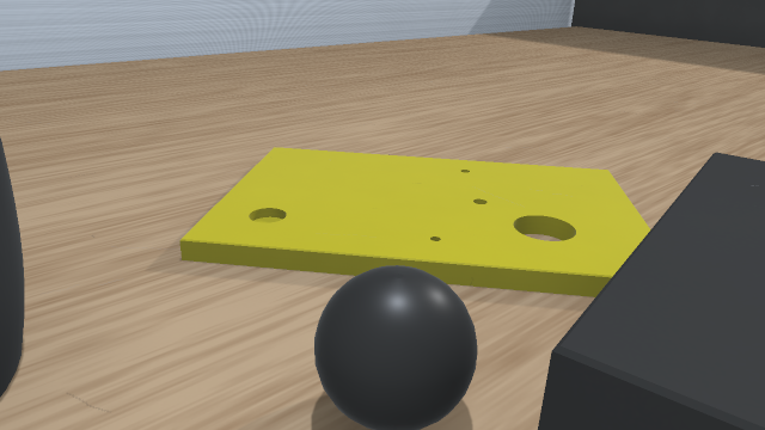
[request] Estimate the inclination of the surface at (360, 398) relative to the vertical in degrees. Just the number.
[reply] 1
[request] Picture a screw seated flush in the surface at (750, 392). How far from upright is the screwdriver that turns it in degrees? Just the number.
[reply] 0
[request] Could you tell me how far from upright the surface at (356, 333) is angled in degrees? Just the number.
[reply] 40
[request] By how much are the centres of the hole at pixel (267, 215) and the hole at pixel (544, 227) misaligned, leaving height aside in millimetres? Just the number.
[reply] 114
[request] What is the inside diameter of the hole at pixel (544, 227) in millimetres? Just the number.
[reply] 25
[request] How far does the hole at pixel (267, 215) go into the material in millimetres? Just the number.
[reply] 4
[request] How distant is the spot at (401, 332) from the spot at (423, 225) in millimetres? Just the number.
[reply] 115
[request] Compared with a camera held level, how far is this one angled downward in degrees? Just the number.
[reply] 24
